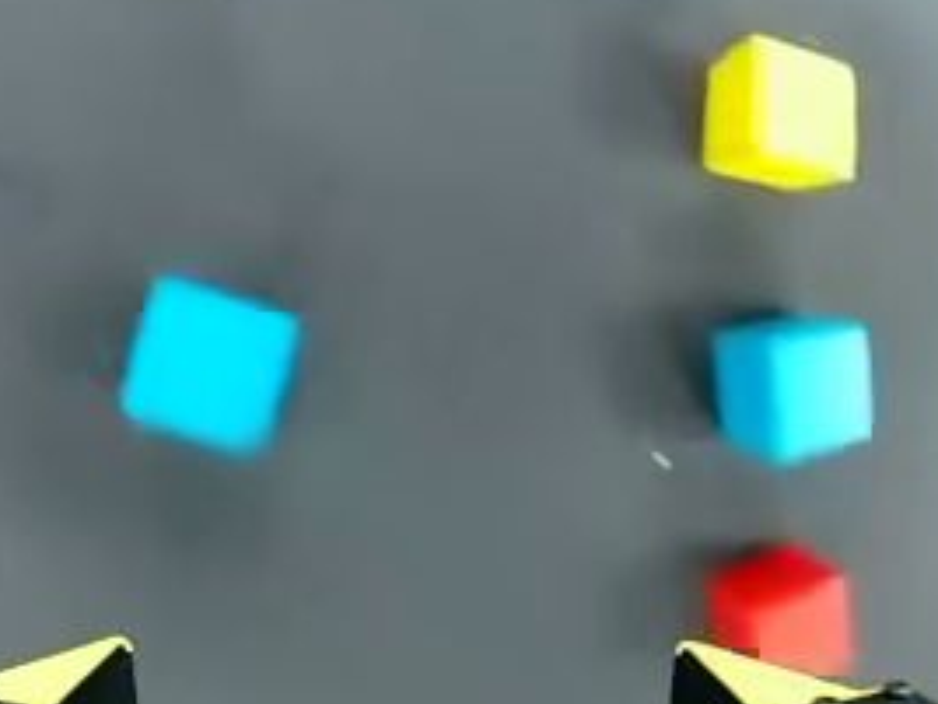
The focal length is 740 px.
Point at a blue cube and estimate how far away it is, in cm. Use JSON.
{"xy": [208, 369], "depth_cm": 15.4}
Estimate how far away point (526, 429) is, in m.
0.188
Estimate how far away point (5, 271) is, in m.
0.179
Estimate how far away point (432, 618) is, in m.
0.192
